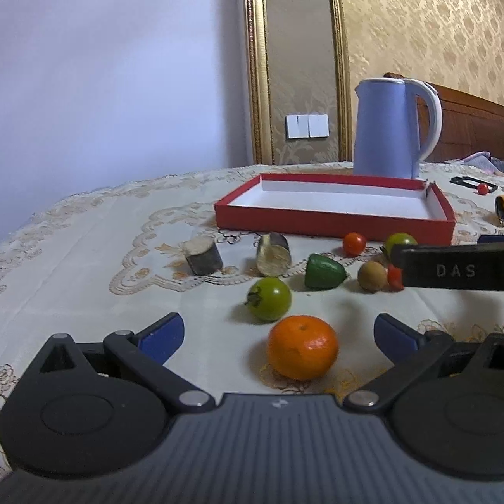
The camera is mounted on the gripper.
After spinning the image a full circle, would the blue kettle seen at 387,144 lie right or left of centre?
Right

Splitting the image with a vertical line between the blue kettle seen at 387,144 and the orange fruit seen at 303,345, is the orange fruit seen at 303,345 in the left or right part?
Left

